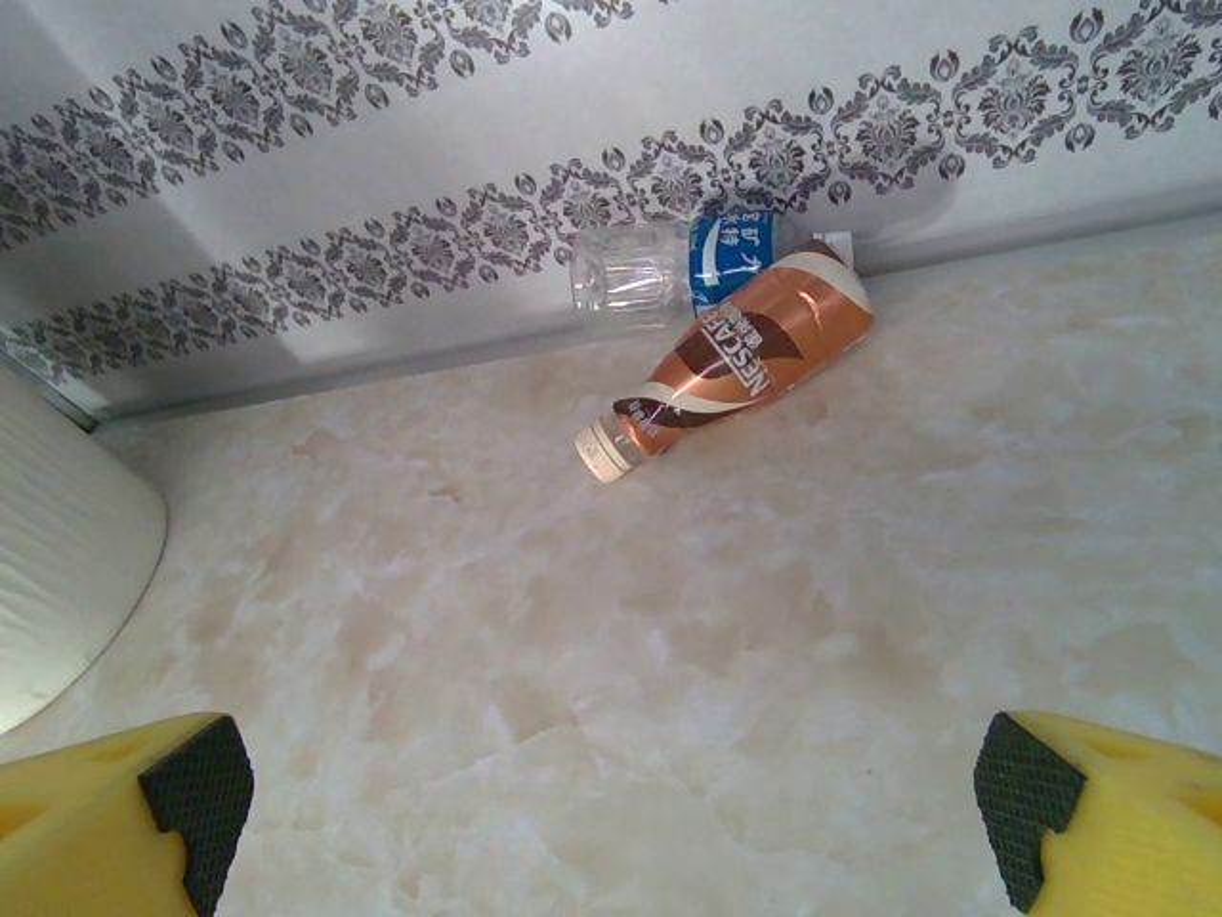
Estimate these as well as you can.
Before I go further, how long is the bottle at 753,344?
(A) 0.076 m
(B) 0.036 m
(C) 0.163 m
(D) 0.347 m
C
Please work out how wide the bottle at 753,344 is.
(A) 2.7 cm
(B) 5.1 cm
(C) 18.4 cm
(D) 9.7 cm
B
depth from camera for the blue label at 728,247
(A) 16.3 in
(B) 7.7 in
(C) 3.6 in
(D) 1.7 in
A
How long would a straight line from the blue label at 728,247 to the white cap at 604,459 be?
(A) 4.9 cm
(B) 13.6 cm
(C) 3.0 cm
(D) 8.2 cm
B
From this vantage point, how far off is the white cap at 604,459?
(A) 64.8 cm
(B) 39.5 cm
B
